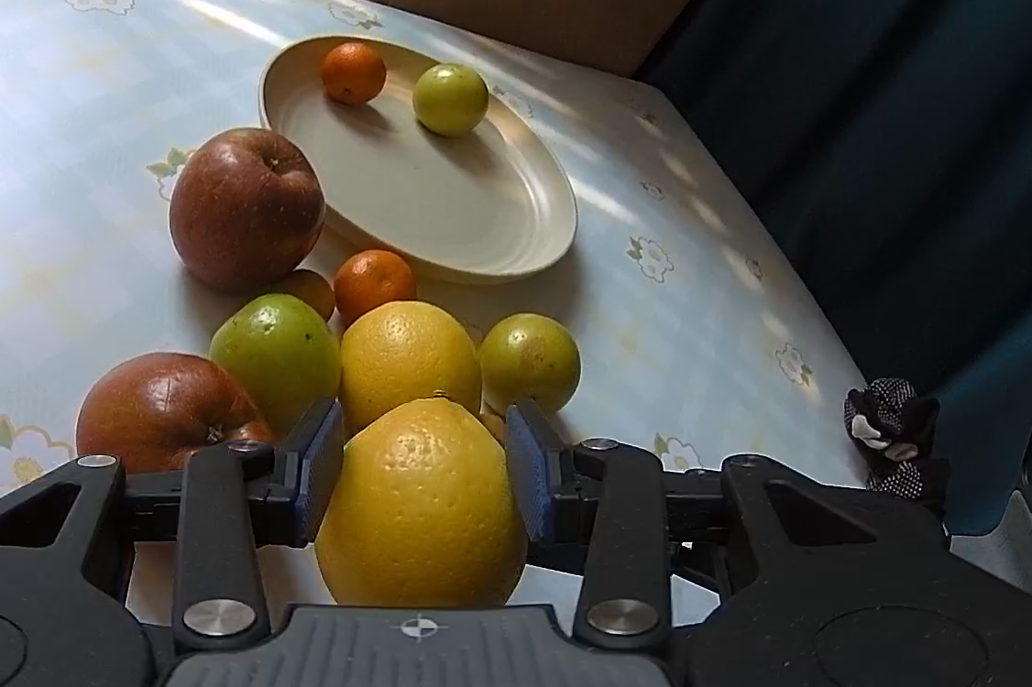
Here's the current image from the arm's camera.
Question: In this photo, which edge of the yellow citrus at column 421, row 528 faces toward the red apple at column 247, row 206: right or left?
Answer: left

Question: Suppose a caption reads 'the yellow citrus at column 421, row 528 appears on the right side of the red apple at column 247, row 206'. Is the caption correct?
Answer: yes

